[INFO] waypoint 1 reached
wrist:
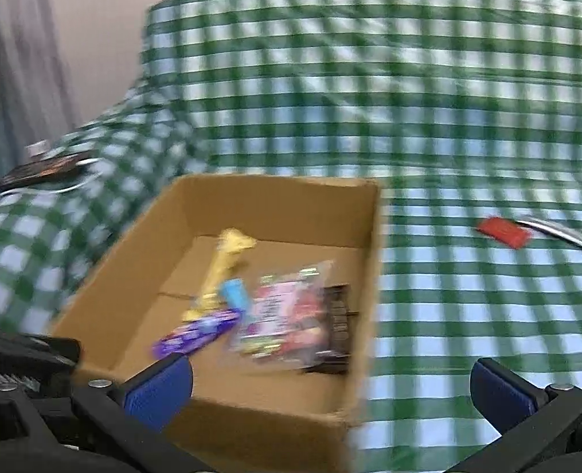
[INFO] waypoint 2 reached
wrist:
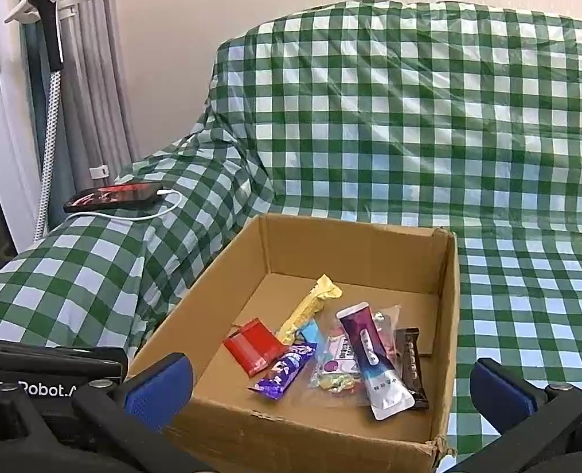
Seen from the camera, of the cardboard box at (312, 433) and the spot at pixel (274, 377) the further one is the spot at pixel (274, 377).
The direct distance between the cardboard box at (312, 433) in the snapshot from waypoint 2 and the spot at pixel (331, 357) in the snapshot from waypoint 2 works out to 17.6cm.
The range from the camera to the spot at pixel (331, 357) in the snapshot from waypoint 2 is 47.0cm.
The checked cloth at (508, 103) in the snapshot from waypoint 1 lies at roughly 70.1cm from the camera.
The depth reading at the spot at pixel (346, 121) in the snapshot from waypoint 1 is 78.5cm.
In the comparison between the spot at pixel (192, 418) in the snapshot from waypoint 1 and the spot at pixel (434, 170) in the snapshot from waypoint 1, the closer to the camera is the spot at pixel (192, 418) in the snapshot from waypoint 1.
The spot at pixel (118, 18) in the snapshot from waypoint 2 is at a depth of 108.1cm.
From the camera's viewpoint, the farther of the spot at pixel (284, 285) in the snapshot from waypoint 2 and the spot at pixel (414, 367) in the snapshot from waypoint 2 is the spot at pixel (284, 285) in the snapshot from waypoint 2.
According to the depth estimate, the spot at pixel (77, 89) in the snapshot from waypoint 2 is 88.5cm from the camera.
